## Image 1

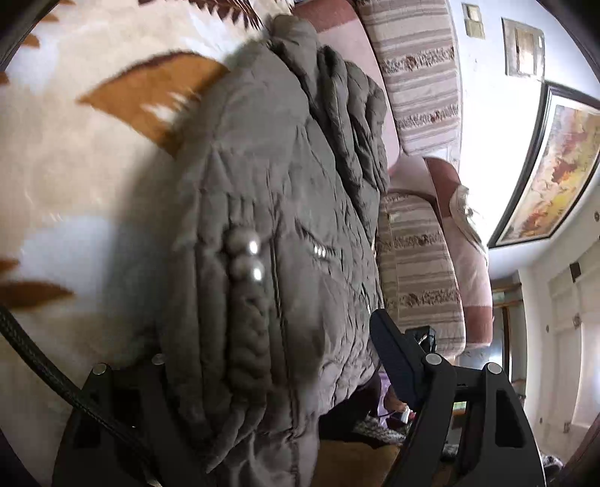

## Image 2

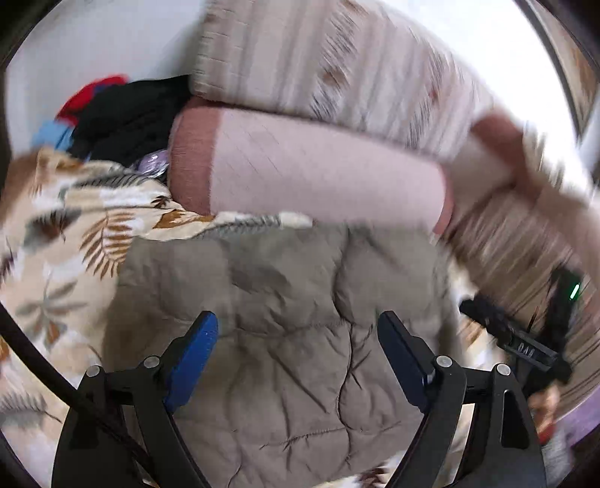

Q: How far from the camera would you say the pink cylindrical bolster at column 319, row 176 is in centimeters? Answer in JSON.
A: {"estimate_cm": 46}
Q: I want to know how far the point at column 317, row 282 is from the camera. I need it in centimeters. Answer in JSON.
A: {"estimate_cm": 36}
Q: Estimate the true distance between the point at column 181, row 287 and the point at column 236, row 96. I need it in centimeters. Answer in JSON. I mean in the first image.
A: {"estimate_cm": 12}
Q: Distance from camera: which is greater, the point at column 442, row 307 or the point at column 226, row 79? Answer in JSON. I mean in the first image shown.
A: {"estimate": "point at column 442, row 307"}
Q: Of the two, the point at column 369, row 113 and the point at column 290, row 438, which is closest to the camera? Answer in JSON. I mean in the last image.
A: {"estimate": "point at column 290, row 438"}
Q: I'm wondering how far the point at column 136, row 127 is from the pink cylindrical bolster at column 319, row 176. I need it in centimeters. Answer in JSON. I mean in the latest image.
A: {"estimate_cm": 44}
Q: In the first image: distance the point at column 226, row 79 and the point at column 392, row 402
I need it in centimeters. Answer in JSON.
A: {"estimate_cm": 56}
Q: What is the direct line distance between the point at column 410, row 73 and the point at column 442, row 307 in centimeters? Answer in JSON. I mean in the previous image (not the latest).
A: {"estimate_cm": 85}
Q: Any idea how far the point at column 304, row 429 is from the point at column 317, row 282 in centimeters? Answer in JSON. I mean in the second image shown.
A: {"estimate_cm": 22}
